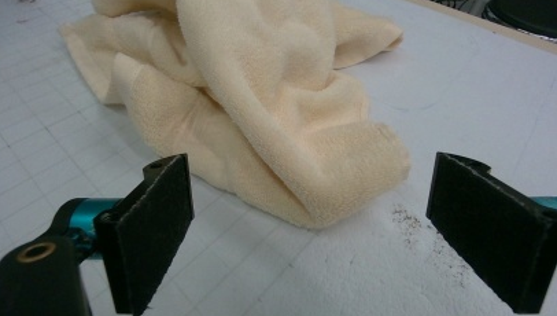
Which sits closer to the camera, point x=155, y=202 or point x=395, y=179, in this frame? Tell me briefly.
The nearer to the camera, of point x=155, y=202 and point x=395, y=179, is point x=155, y=202.
For this image, is the camera closer to point x=317, y=122 or not, when compared with point x=177, y=254?
No.
please estimate depth for point x=527, y=253
Report lengths in cm. Tell me briefly.
The estimated depth of point x=527, y=253 from the camera is 6.7cm.
How far back from the lens is point x=268, y=268 in cm? Tell me briefly.
The z-distance from the camera to point x=268, y=268 is 15.9cm.
Estimate the camera's range to point x=412, y=246. Report lengths in cm. Tell me briefly.
Point x=412, y=246 lies at roughly 17.1cm from the camera.
